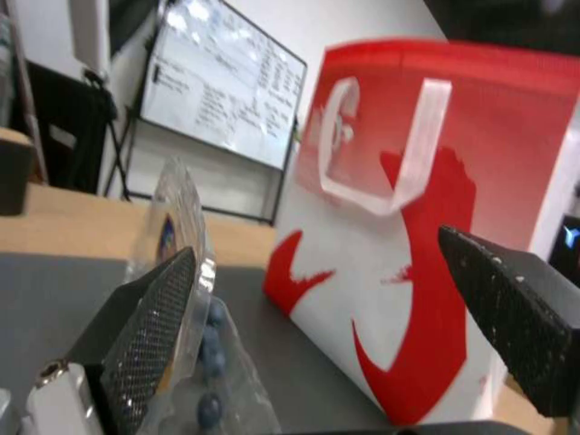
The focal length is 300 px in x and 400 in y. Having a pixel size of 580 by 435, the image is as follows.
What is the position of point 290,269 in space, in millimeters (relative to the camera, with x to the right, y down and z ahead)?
(1, 48, 407)

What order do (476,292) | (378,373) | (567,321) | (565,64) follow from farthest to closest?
(378,373), (565,64), (476,292), (567,321)

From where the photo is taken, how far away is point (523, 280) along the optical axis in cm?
8.1

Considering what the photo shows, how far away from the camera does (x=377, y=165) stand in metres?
0.315

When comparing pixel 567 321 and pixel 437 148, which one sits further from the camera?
pixel 437 148

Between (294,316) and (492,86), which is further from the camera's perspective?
(294,316)

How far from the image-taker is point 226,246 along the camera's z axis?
0.557m

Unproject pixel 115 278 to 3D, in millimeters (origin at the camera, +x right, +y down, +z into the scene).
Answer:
(-203, 48, 345)

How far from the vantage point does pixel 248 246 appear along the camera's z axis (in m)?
0.599

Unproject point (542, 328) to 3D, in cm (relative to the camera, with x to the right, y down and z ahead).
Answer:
(6.3, 2.0, 7.4)

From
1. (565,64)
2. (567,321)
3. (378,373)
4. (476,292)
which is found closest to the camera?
(567,321)

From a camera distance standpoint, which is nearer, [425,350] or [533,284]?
[533,284]

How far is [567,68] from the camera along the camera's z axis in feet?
0.745

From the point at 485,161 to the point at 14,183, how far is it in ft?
1.829

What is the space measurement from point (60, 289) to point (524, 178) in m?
0.432

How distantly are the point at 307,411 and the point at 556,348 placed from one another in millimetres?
231

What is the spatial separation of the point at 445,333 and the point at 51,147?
245.0cm

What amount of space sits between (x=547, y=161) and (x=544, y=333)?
0.225 metres

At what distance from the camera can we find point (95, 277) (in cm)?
33.0

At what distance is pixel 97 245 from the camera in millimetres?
393

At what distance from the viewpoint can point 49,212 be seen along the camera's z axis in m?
0.427

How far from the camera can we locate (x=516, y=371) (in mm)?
84

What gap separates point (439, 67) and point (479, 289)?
9.07 inches
